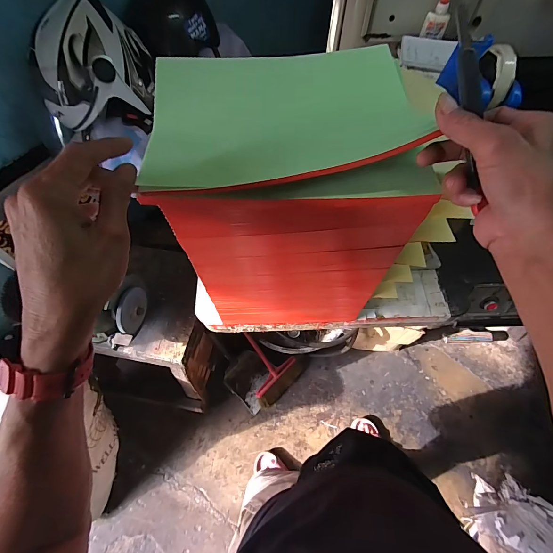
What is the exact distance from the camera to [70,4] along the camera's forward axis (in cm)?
63.5

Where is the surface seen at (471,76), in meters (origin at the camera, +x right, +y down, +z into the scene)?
(0.151, -0.155, 0.241)

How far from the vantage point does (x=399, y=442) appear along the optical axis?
136.6 centimetres

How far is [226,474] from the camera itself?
130.3 cm

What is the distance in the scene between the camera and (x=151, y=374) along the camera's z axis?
57.48 inches

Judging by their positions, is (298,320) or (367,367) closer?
(298,320)

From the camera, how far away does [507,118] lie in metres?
0.25

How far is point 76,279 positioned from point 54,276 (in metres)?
0.01

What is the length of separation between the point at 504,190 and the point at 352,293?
0.34 meters

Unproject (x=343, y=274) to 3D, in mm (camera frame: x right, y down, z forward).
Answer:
(104, -3, 485)

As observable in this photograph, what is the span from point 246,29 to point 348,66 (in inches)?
37.17

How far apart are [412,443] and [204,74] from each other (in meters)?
1.55

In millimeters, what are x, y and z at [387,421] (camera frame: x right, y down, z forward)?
(499, 653, 1398)

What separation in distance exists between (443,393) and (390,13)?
1.48m

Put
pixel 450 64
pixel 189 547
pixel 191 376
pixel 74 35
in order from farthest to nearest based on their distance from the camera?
pixel 189 547, pixel 191 376, pixel 74 35, pixel 450 64

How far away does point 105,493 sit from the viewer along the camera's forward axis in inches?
47.47

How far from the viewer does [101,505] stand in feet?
3.95

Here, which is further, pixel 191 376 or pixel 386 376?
pixel 386 376

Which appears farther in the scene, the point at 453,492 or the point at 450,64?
the point at 453,492

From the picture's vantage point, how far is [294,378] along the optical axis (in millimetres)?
1430

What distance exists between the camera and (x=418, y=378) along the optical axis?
1.48 metres

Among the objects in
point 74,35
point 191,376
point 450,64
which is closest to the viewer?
point 450,64

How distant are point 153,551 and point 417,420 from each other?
1203 millimetres
